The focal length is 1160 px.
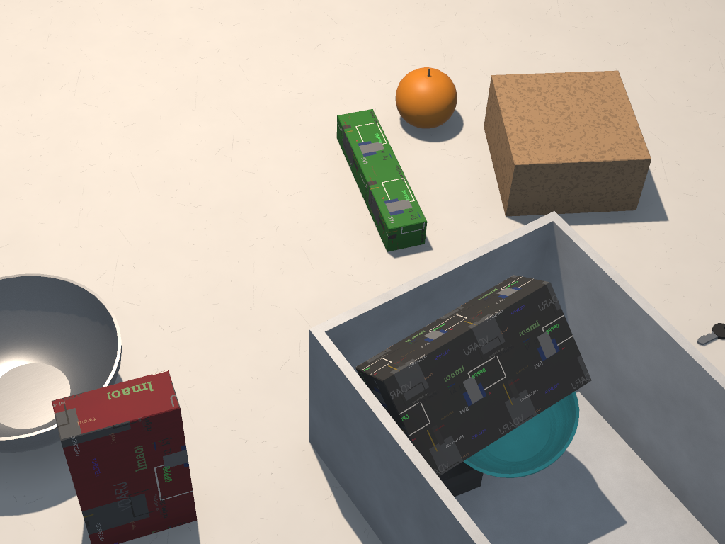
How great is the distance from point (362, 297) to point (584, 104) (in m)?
0.338

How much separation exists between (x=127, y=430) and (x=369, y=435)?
7.49 inches

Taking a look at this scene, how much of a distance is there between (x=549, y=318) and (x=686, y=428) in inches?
6.40

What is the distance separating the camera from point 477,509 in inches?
40.77

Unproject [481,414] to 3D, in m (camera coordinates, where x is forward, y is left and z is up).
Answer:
(0.936, -0.096, -0.115)

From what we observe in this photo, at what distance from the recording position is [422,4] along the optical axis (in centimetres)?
153.2

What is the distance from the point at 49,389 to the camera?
3.623 ft

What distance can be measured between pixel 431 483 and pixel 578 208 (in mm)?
514

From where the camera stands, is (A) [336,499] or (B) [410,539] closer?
(B) [410,539]

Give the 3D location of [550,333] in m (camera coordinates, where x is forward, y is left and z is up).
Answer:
(0.952, -0.154, -0.051)

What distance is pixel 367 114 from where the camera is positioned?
1.330 meters

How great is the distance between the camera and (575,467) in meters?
1.068

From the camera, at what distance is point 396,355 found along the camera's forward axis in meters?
0.943

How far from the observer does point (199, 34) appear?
1475mm

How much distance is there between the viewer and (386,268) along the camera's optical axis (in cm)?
122.5

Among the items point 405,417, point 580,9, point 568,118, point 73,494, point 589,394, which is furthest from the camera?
point 580,9

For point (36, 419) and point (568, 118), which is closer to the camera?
point (36, 419)
